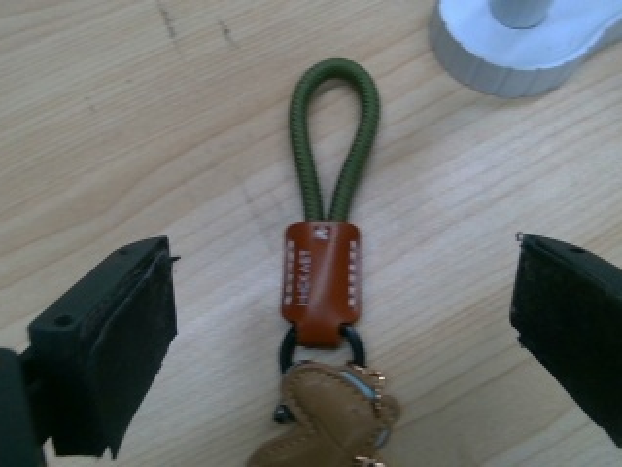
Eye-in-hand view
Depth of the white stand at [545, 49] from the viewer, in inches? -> About 5.9 inches
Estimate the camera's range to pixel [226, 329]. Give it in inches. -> About 5.6 inches
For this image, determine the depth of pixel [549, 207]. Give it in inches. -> About 5.8 inches
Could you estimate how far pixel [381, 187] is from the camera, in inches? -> About 6.0 inches
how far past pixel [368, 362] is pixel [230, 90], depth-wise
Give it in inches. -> About 1.2 inches
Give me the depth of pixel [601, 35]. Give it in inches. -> About 5.9 inches
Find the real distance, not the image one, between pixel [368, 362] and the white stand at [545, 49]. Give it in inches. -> About 4.9 inches
